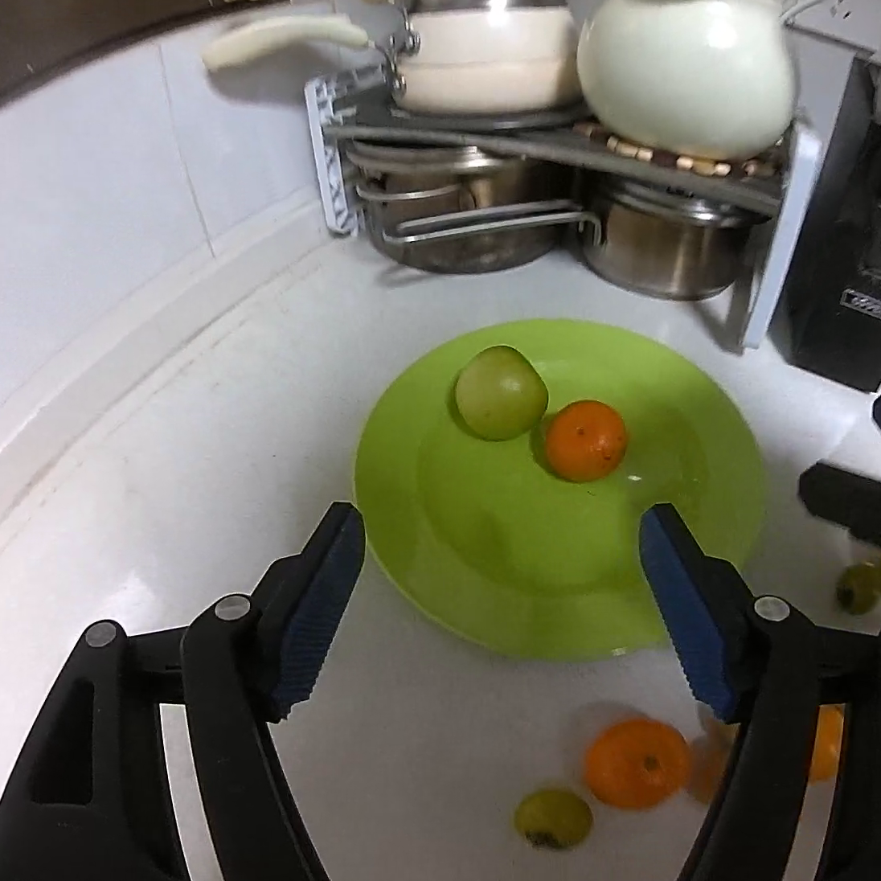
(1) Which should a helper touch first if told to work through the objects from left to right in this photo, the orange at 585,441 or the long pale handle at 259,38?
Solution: The long pale handle
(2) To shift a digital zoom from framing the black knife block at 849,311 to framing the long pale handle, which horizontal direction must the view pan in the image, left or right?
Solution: Left
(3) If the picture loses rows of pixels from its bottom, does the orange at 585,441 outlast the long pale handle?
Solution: No
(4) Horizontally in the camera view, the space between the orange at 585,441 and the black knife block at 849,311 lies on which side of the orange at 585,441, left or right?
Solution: Right
